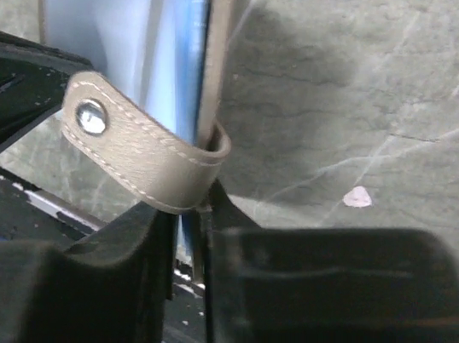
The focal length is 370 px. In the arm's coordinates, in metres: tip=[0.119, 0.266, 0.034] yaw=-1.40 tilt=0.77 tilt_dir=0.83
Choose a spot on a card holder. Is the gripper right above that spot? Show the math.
Card holder: at (135, 2)
Spot straight below the gripper: (224, 162)
Offset right in the image ≈ -0.040 m
Offset up in the image ≈ 0.071 m
Image right, in the arm's axes = (cos(yaw), sin(yaw)) = (cos(-1.40), sin(-1.40)) = (0.170, -0.985)
Image up, in the arm's axes = (-sin(yaw), cos(yaw)) = (0.985, 0.170)
Move = offset right × image right + offset up × image up = -0.040 × (0.170, -0.985) + 0.071 × (0.985, 0.170) = (0.063, 0.051) m
Target = tip + move = (0.119, 0.266) + (0.063, 0.051) = (0.182, 0.317) m
Length of the move = √(0.063² + 0.051²) = 0.081 m
Lined up (within 0.02 m)? 0.081 ≥ 0.02, so no
